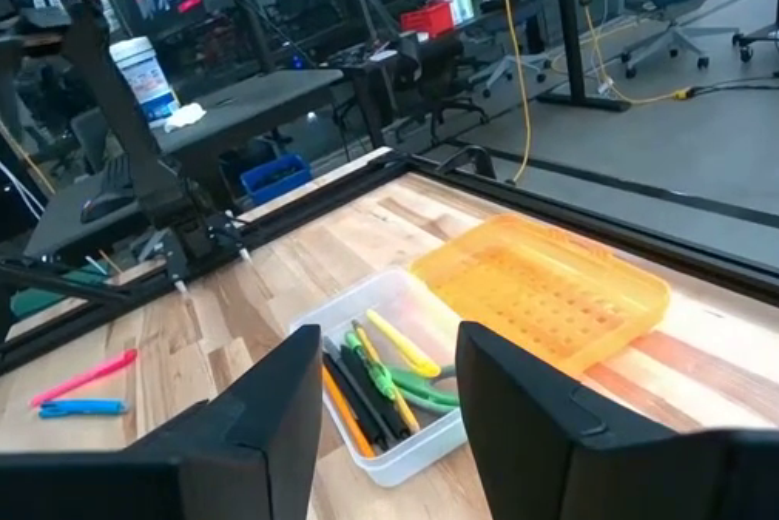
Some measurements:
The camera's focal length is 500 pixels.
**Question:** Am I supposed to move up or down in my camera frame to point at the filled supply box seen at (375, 383)?
A: up
B: down
**Answer:** B

**Question:** If we only count the gripper's forward direction, how far is the filled supply box seen at (375, 383) from the fingertips?
A: 464 mm
B: 857 mm
C: 252 mm
D: 1580 mm
**Answer:** C

